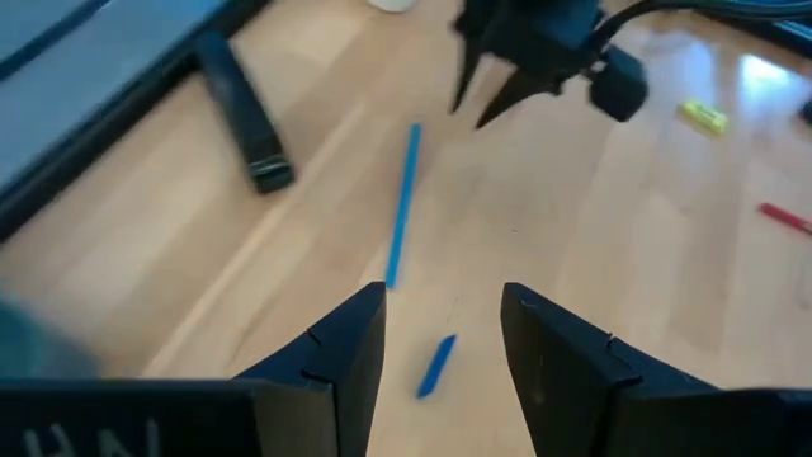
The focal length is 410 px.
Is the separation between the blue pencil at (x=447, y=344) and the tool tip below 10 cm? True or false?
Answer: False.
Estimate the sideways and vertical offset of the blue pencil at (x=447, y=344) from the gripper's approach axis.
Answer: 1.7 cm to the right, 12.5 cm down.
